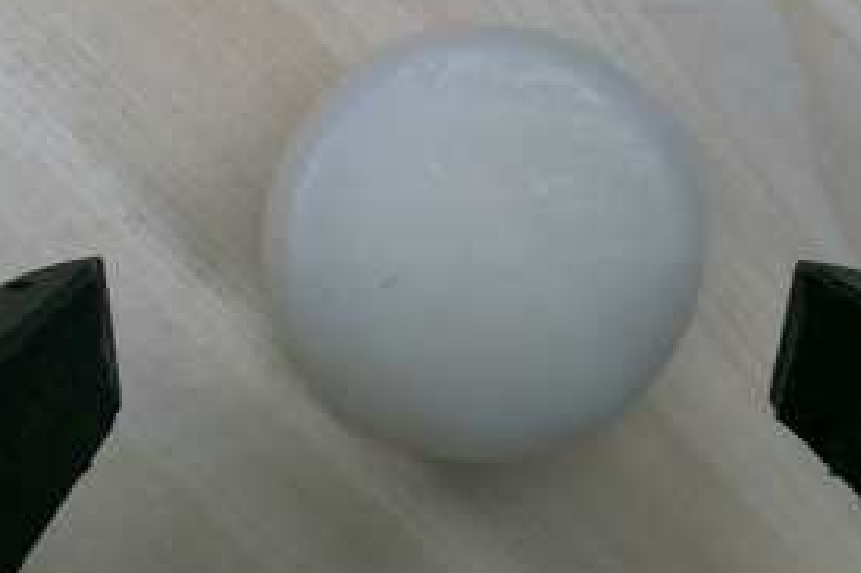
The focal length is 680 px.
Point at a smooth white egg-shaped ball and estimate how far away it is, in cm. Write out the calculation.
Pixel: (483, 205)
Edge pixels: (264, 245), (702, 245)
Size in pixels = 702 - 264 = 438 px
True size: about 6.2 cm
Distance from the camera = focal length * true size / size in pixels = 680 * 6.2 / 438 = 9.6 cm
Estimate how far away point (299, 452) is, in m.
0.136
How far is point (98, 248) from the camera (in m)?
0.128
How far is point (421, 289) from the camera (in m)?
0.092
